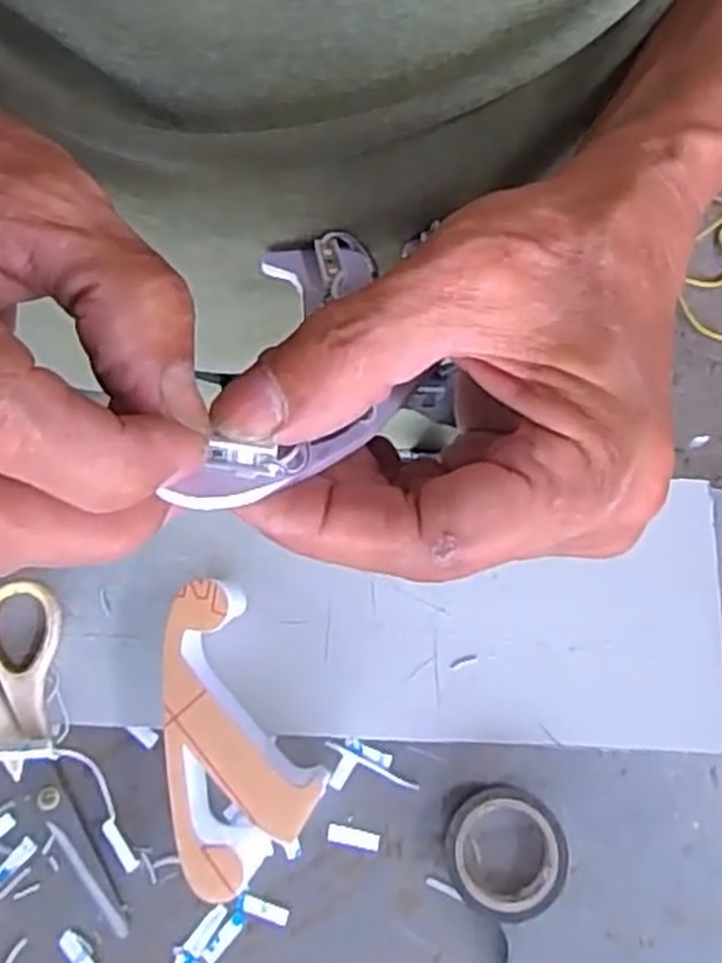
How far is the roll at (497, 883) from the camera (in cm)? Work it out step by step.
Edge pixels: (502, 783), (502, 922)
Real span: about 6.6 cm
Span in the image = 922 - 783 = 139 px
Focal length: about 850 px
Depth = focal length * real span / span in the image = 850 * 6.6 / 139 = 40.4 cm
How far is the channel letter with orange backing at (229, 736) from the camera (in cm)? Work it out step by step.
Edge pixels: (196, 579), (235, 897)
Real span: about 15.6 cm
Span in the image = sqrt((235 - 196)^2 + (897 - 579)^2) = 320 px
Depth = focal length * real span / span in the image = 850 * 15.6 / 320 = 41.4 cm
